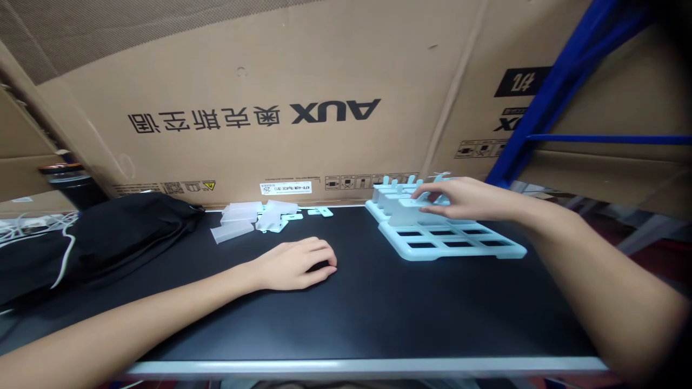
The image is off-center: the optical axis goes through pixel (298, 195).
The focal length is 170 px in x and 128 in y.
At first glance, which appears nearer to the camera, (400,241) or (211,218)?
(400,241)

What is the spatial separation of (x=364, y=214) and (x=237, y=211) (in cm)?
34.2

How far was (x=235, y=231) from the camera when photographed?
1.271ft

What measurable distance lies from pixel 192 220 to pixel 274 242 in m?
0.240

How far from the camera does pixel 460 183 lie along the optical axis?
241 mm

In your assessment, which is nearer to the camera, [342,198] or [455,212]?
[455,212]

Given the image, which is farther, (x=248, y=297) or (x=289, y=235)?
(x=289, y=235)

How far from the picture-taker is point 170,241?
1.236 ft

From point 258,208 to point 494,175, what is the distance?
0.647 meters

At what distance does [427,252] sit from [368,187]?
247 millimetres

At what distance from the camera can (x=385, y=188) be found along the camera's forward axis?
0.423 m

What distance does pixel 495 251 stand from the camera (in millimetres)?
290

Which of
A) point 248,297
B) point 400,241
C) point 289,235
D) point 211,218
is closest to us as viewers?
point 248,297

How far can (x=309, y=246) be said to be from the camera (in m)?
0.275

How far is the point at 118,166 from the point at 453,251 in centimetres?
80.7

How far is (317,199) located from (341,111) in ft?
0.951

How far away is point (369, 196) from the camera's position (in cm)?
51.8

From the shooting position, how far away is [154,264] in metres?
0.317

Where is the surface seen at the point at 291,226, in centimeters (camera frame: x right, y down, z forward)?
(-1.8, 10.2, 42.4)

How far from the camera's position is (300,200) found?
1.648 feet

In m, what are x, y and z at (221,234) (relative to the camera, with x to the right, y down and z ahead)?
(-0.171, 0.114, 0.378)

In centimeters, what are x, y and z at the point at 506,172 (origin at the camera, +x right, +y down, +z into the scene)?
(54.2, -7.8, 44.7)

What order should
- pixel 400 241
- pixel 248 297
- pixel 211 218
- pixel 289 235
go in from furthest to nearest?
pixel 211 218
pixel 289 235
pixel 400 241
pixel 248 297
